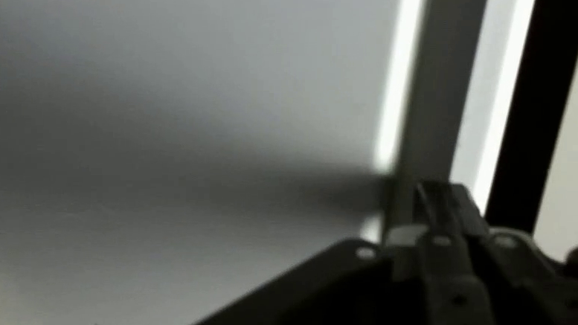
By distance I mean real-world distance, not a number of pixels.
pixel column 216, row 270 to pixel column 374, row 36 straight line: 10.7 cm
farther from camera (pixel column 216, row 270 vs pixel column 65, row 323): pixel column 65, row 323
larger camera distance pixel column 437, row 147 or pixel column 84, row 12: pixel column 84, row 12
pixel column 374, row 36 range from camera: 16.3 cm
